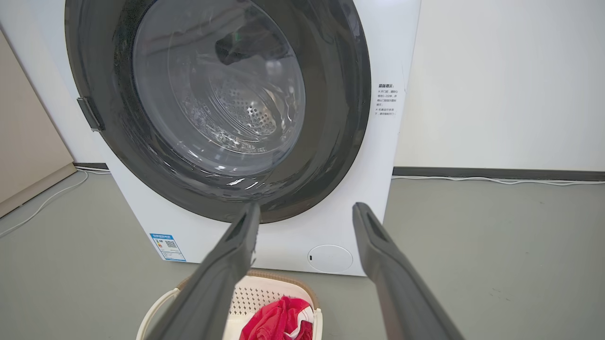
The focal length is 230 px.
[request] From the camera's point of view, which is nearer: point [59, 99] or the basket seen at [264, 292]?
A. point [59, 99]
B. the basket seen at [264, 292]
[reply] B
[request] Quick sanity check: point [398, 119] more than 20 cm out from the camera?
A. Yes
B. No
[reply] A
